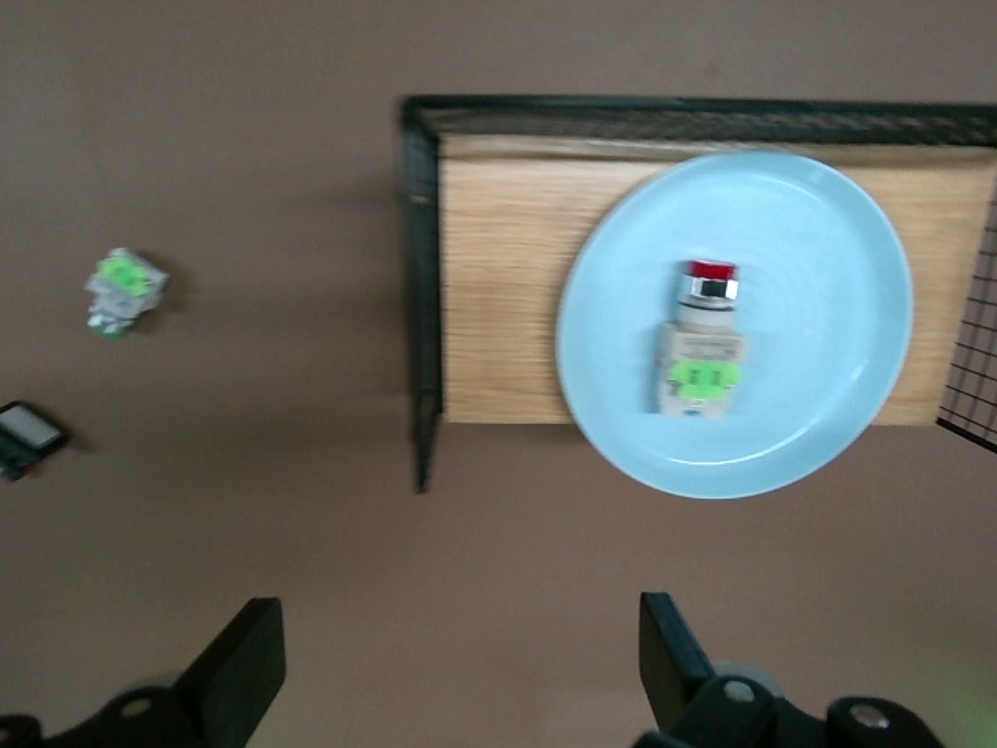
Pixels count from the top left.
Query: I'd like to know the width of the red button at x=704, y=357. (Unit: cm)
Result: around 4.0 cm
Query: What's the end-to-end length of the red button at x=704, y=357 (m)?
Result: around 0.078 m
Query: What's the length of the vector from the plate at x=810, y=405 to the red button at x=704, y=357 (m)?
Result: around 0.086 m
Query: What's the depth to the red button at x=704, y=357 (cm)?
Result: around 29.9 cm
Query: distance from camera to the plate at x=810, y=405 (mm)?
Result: around 337 mm
